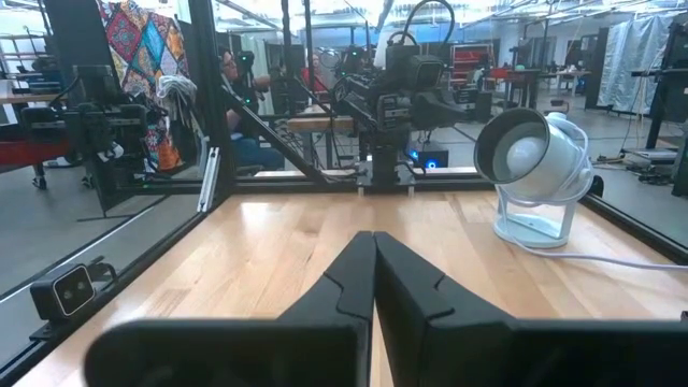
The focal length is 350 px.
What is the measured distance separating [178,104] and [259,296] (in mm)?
2174

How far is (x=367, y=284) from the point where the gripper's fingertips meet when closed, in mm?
41

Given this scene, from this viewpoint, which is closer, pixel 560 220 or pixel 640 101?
pixel 560 220

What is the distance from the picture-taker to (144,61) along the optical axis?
3.374 m

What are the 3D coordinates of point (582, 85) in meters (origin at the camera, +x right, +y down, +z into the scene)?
(2.892, -1.273, 4.180)

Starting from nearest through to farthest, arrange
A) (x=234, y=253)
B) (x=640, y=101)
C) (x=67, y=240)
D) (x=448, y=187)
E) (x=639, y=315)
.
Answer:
(x=639, y=315)
(x=234, y=253)
(x=448, y=187)
(x=67, y=240)
(x=640, y=101)

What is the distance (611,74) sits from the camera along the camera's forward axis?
3890mm

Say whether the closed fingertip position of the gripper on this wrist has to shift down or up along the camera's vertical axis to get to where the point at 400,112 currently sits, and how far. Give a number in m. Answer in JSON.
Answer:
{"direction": "up", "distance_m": 0.145}

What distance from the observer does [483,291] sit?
0.403 meters

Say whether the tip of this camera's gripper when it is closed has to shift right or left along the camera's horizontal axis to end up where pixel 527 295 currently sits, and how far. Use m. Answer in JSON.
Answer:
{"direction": "right", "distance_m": 0.199}

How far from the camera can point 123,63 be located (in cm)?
321.2

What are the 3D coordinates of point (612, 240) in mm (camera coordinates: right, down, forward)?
(392, 73, 503)

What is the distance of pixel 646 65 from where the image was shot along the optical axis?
349.5 centimetres

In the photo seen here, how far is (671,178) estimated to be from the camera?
2.949m

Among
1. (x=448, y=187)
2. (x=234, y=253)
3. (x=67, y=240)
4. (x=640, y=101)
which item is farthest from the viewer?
(x=640, y=101)

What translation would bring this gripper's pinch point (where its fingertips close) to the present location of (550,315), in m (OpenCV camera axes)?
(0.205, 0.112, 0.250)

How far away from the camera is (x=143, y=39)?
10.975 feet

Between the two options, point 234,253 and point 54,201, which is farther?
point 54,201

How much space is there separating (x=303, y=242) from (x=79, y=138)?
49.1 centimetres

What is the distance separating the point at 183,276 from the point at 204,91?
420 millimetres

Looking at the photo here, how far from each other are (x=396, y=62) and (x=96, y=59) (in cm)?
328.3

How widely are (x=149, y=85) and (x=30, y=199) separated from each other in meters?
1.682

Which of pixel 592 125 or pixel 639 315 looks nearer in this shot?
pixel 639 315

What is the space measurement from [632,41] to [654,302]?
15.006 feet

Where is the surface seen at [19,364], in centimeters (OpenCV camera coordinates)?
(-29.7, 16.1, 31.8)

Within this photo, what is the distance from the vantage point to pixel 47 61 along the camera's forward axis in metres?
3.110

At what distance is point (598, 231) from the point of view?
532 mm
